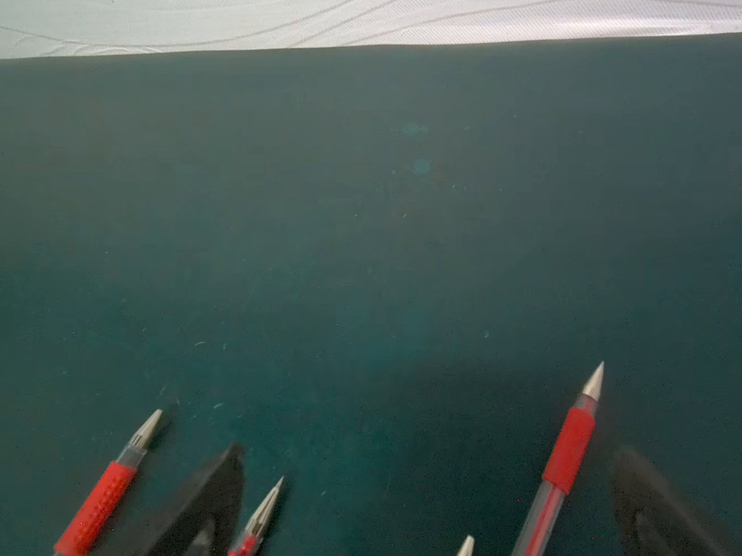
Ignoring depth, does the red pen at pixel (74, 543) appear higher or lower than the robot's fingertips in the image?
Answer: The red pen at pixel (74, 543) is lower in the image.
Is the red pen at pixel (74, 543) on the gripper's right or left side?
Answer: Going by the photo, left.
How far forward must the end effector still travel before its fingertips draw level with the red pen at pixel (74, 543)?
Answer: 2.1 centimetres ahead.
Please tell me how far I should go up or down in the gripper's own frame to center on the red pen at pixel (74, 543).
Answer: It's 7.0 centimetres down in the gripper's frame.
